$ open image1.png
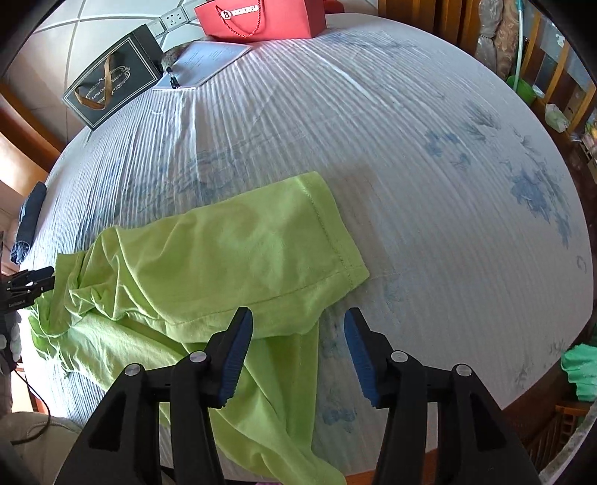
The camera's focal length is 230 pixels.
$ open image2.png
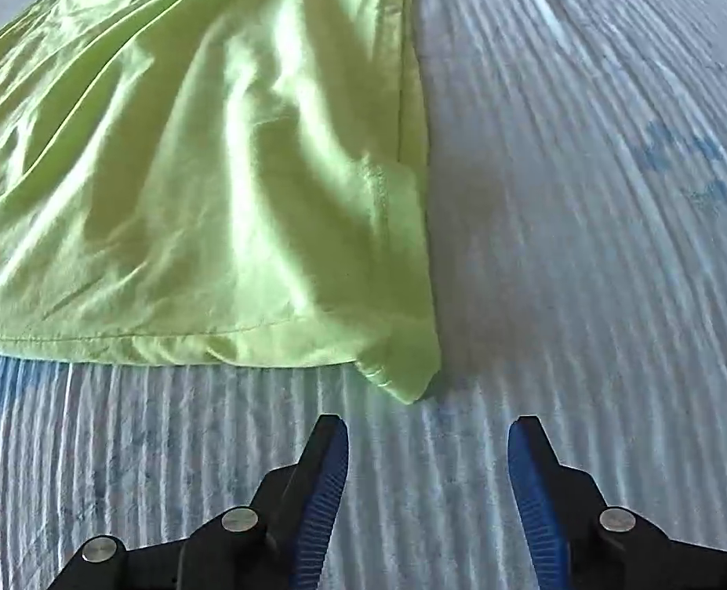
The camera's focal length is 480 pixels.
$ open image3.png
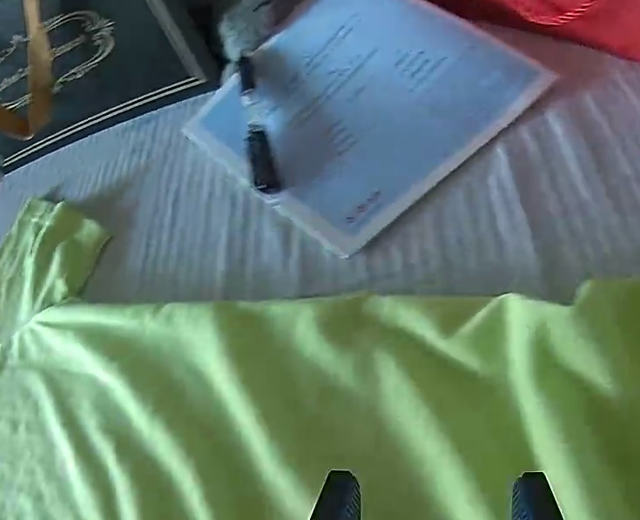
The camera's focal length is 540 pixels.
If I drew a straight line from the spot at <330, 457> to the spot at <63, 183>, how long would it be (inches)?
Approximately 13.8 inches.
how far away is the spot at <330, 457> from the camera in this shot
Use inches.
Approximately 8.0 inches.
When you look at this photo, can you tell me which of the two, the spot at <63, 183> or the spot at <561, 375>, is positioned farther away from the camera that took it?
The spot at <63, 183>.
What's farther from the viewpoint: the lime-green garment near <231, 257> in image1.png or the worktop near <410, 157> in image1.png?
The worktop.
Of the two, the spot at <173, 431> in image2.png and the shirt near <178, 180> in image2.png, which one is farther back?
The shirt near <178, 180> in image2.png.
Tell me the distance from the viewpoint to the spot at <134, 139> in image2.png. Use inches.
Approximately 9.0 inches.
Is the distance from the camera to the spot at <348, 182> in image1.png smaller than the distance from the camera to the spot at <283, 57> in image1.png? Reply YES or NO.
YES.
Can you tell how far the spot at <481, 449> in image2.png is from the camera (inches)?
Approximately 5.7 inches.
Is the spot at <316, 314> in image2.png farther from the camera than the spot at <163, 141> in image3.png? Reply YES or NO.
NO.
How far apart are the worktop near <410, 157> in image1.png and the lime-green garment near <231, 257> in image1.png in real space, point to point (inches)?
Approximately 7.2 inches.
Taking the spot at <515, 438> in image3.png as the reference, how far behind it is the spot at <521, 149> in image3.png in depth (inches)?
Approximately 3.4 inches.
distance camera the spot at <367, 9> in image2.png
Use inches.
Approximately 10.4 inches.
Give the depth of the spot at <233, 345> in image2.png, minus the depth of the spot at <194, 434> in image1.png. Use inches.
5.0 inches.
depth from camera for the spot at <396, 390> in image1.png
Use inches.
Approximately 2.4 inches.
